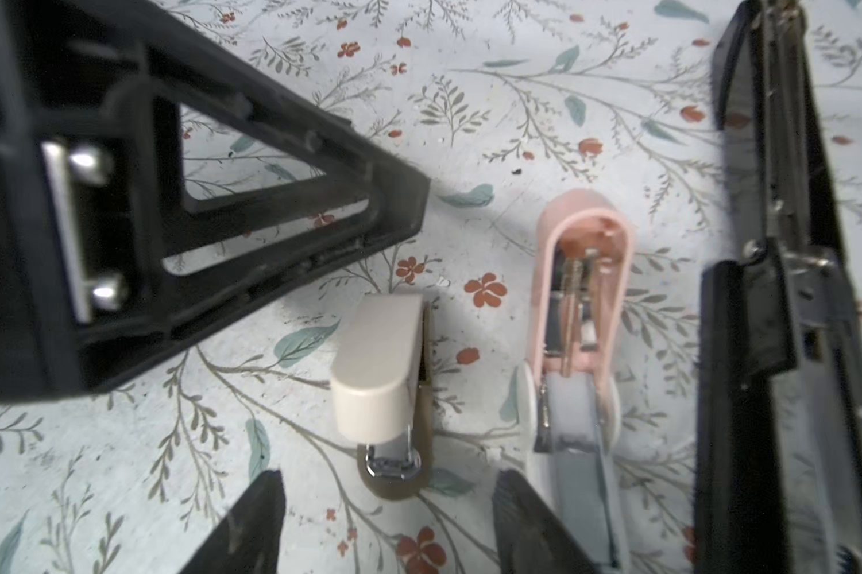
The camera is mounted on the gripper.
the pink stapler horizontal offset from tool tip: 0.059 m to the right
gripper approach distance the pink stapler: 0.032 m
